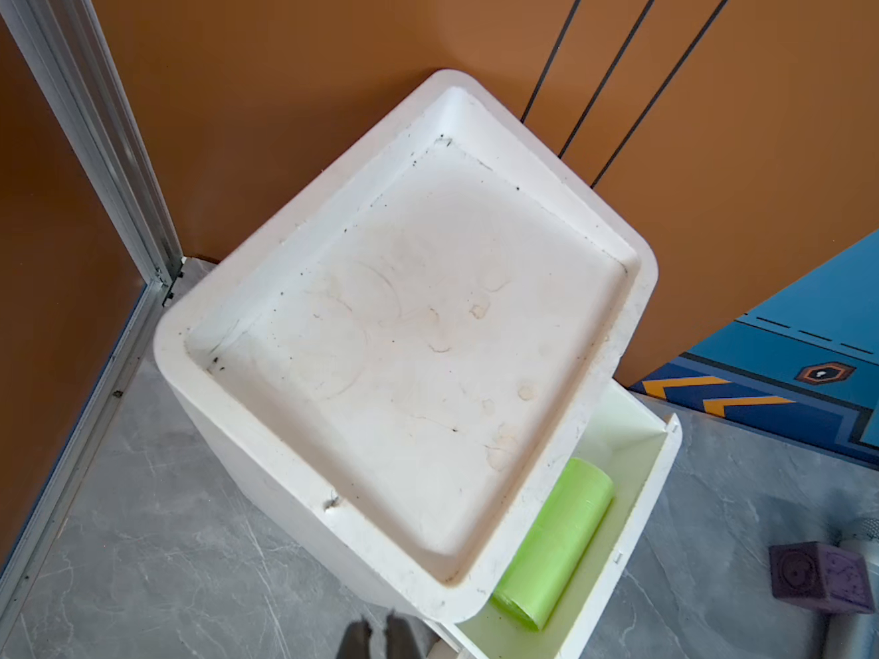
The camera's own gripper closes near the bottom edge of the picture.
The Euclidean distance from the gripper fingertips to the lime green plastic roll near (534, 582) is 28.5 cm.
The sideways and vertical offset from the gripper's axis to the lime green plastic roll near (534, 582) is 11.5 cm right and 18.9 cm down.
